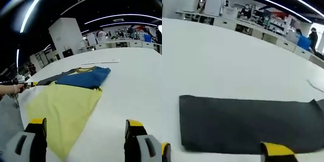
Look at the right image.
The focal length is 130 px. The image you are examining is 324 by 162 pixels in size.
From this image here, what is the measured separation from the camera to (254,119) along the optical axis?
192 mm

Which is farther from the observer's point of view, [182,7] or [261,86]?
[182,7]

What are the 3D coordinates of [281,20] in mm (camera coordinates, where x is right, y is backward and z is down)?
(1978, -5505, -2869)

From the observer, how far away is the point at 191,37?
48.8cm

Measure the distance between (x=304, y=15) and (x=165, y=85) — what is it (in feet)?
24.18

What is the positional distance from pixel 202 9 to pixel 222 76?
218.4 centimetres

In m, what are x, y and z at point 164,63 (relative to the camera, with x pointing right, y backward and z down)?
(-0.175, -0.247, -0.043)

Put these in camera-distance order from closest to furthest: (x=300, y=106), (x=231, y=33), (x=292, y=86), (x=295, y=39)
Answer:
(x=300, y=106) < (x=292, y=86) < (x=231, y=33) < (x=295, y=39)

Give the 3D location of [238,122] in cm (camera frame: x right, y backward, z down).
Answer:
(-0.5, -17.6, 5.9)

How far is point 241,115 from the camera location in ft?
0.62

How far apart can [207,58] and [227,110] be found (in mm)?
199

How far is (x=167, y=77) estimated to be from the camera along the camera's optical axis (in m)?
0.21

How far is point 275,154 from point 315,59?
3033 mm

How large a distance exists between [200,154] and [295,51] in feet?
8.23

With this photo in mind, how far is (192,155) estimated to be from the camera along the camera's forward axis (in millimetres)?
110

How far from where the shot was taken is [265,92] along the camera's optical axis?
27.9 centimetres

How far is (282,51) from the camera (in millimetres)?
855

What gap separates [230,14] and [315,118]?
7.239 ft

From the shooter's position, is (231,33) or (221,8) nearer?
(231,33)

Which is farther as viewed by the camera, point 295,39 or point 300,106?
point 295,39

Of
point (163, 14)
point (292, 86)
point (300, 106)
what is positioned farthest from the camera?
point (163, 14)

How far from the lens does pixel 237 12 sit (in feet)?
6.79

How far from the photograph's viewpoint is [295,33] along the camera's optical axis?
2.57 meters
